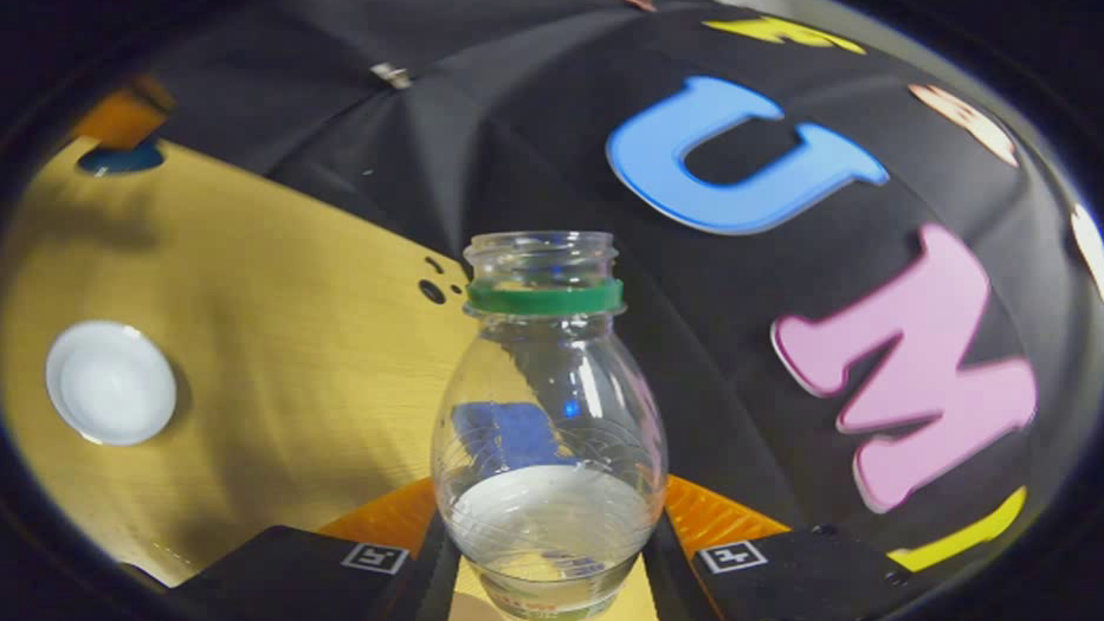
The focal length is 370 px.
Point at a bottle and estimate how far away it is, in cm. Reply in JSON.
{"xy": [550, 473], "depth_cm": 8.4}
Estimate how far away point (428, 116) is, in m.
0.484
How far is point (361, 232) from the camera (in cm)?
48.4
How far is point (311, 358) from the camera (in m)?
0.279
